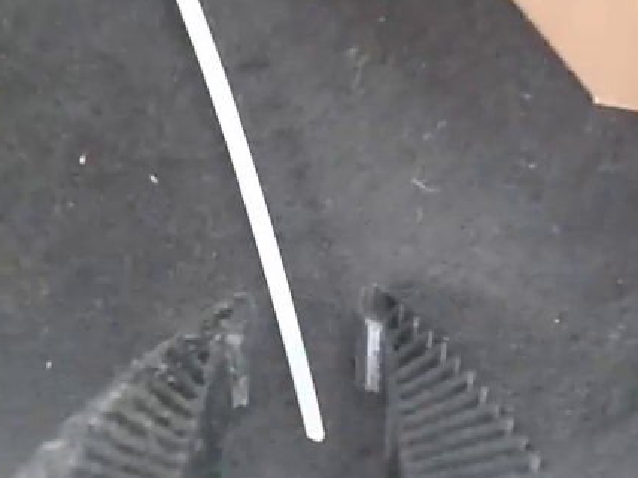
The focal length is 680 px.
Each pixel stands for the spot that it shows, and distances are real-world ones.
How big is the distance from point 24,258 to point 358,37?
0.252ft

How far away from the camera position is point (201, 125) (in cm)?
12.8

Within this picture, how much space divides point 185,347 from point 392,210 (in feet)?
0.157

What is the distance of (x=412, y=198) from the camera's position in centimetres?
13.2

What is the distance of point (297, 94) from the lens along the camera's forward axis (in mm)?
127

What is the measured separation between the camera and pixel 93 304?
134mm

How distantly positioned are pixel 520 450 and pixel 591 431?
0.196 feet

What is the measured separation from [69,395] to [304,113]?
0.244 feet

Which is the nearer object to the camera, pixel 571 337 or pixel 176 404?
pixel 176 404

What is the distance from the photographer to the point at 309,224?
13.3cm

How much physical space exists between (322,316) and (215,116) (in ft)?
0.147

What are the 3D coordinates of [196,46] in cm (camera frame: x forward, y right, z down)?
(12.4, -2.3, -3.6)

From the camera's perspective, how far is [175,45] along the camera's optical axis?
12.4cm

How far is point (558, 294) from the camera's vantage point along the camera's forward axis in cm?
13.7

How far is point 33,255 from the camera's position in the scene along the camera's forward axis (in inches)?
5.15

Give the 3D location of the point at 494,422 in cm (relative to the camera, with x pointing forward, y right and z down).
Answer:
(9.8, 2.5, 2.6)

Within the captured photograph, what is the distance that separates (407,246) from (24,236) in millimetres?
75

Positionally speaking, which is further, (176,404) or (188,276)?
(188,276)

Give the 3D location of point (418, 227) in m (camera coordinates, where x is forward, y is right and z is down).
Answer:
(0.134, 0.020, -0.002)

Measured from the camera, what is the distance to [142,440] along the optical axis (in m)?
0.095

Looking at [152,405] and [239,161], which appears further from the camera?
[239,161]
